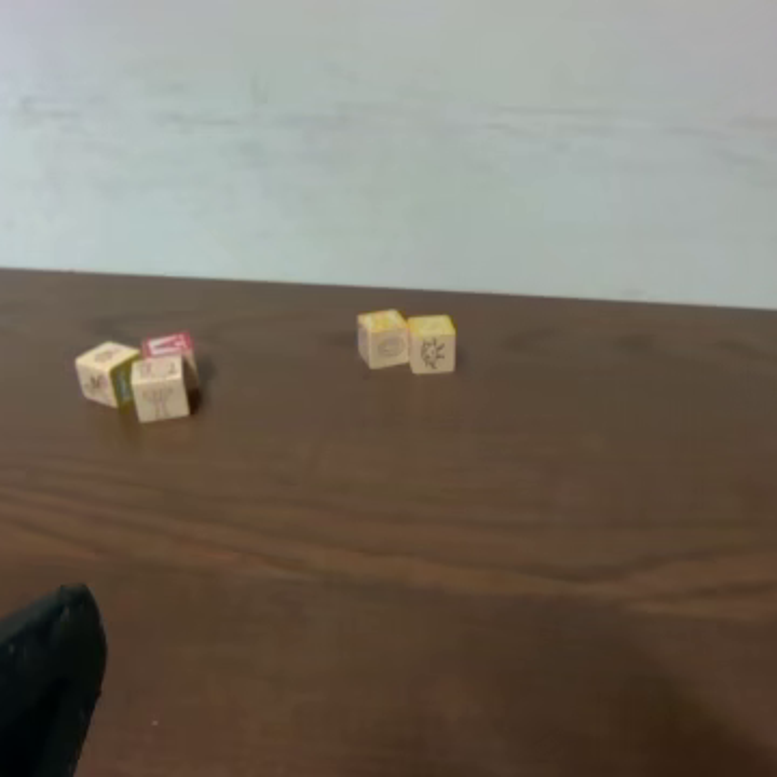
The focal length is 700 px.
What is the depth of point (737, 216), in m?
0.55
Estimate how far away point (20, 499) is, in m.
0.37
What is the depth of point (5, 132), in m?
0.59
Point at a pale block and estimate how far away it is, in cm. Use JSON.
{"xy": [380, 324], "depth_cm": 48.6}
